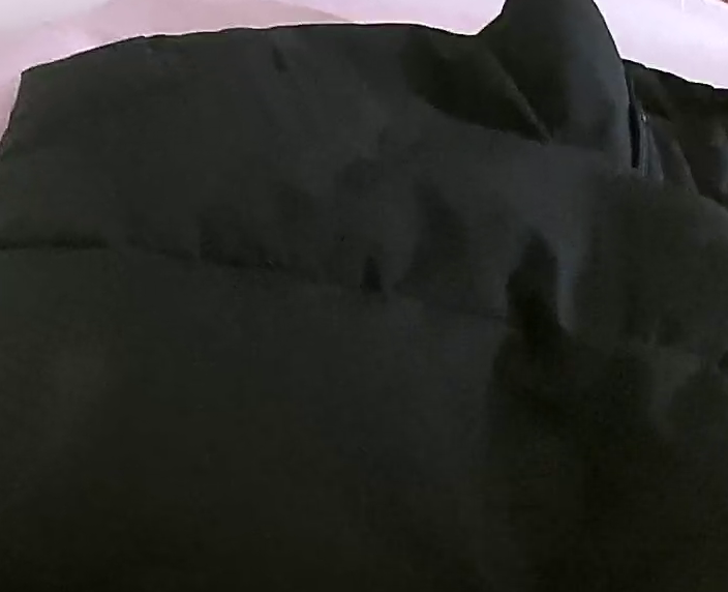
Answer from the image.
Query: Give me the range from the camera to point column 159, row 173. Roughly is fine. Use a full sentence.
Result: Point column 159, row 173 has a depth from the camera of 0.17m.
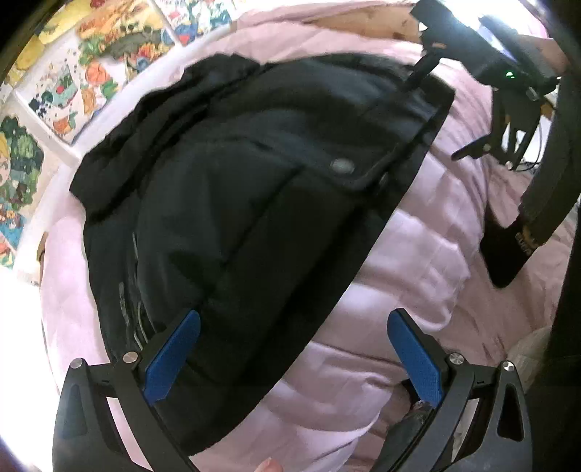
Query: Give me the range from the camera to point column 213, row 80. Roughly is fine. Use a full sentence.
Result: Point column 213, row 80 has a depth from the camera of 0.31m.
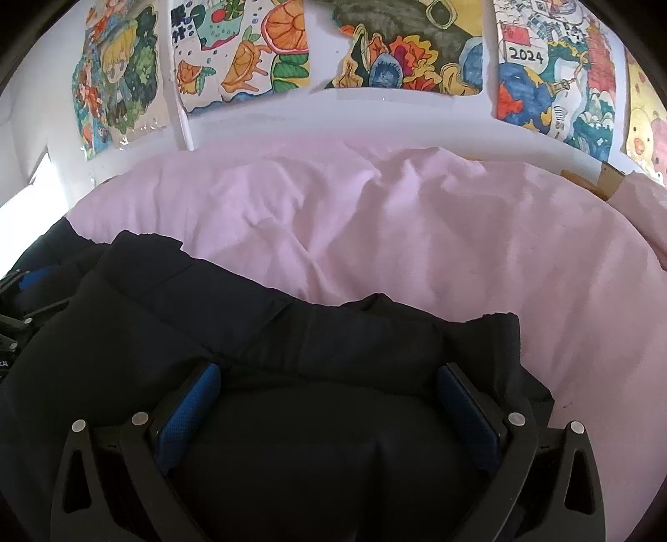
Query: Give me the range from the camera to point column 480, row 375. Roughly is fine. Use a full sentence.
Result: Point column 480, row 375 has a depth from the camera of 0.09m.
